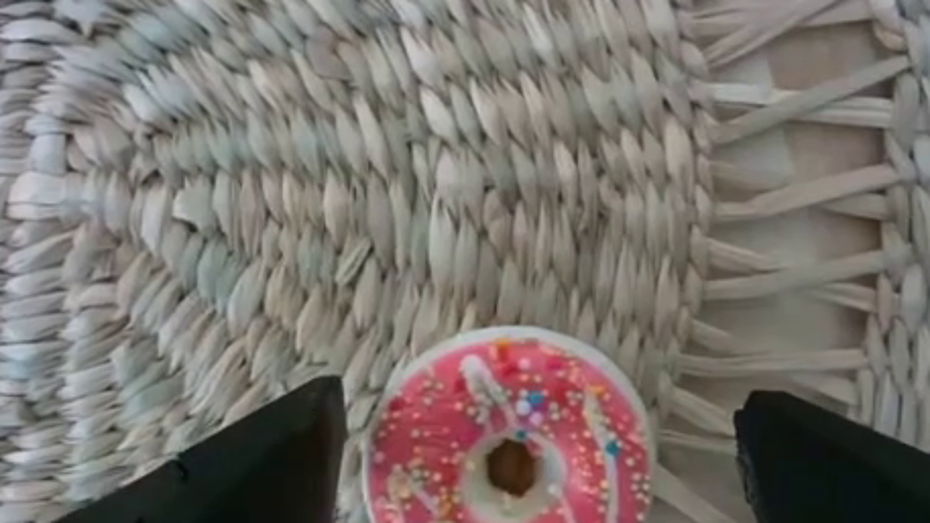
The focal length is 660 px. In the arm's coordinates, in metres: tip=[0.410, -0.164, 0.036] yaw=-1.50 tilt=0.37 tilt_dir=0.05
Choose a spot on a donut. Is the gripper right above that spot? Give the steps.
Donut: at (509, 473)
Spot straight below the gripper: (548, 409)
Gap right in the picture ~ -0.007 m
Gap up in the picture ~ -0.011 m
Picture right, in the arm's axes = (cos(yaw), sin(yaw)) = (cos(-1.50), sin(-1.50)) = (0.071, -0.997)
Picture up, in the arm's axes = (-sin(yaw), cos(yaw)) = (0.997, 0.071)
Move = gap right * picture right + gap up * picture up = -0.007 * (0.071, -0.997) + (-0.011) * (0.997, 0.071) = (-0.011, 0.006) m
New position = tip + move = (0.410, -0.164) + (-0.011, 0.006) = (0.399, -0.158) m
Distance to move = sqrt((-0.011)**2 + 0.006**2) = 0.013 m
Lined up (within 0.02 m)? 0.013 < 0.02, so yes
